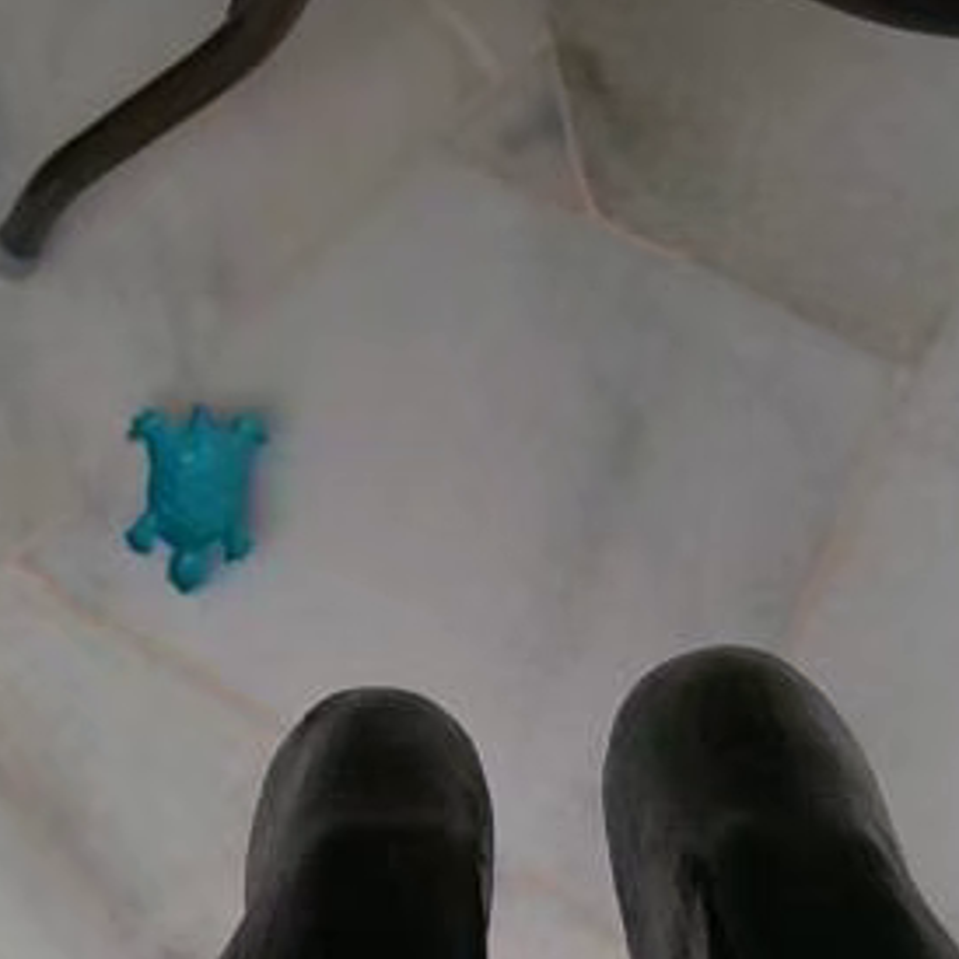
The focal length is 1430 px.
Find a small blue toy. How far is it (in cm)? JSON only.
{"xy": [190, 491], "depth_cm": 70.1}
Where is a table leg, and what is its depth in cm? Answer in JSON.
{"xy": [204, 57], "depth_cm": 57.1}
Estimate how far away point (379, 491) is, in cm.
69.6
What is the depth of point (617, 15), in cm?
67.7
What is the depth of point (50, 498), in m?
0.74
